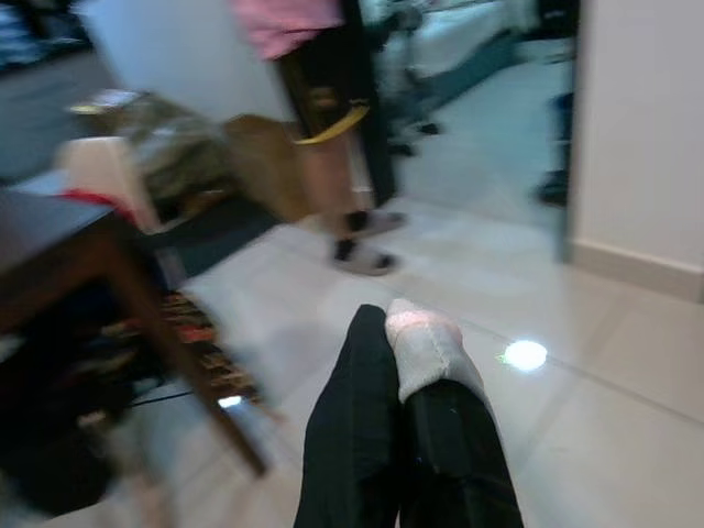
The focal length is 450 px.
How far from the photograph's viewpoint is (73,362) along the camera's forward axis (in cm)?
83.1

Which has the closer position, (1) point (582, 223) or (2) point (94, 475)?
(2) point (94, 475)

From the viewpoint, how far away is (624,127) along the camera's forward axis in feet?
3.341

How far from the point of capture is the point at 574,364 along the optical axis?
108.2 centimetres

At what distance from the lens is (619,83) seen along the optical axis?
97.3 centimetres

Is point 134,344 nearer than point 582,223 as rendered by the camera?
Yes

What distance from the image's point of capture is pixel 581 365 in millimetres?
1074

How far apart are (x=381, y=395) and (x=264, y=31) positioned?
4.303ft

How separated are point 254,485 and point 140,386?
0.369m

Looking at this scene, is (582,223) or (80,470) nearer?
(80,470)

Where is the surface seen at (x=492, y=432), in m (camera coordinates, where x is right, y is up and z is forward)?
(0.021, -0.027, 0.070)

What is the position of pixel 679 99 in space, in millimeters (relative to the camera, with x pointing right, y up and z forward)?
(660, 333, 915)

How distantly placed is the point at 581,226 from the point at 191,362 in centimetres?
105.9

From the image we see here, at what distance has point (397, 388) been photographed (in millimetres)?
72

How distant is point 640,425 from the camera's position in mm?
921

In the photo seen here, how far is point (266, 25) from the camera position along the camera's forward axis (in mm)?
1178

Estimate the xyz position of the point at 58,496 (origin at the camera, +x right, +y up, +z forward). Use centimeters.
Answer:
(-56.5, -44.5, 84.7)

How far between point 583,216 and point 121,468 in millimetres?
1262

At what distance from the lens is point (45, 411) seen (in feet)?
2.687

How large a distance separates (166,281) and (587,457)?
0.910m

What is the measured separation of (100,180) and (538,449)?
1.051 metres
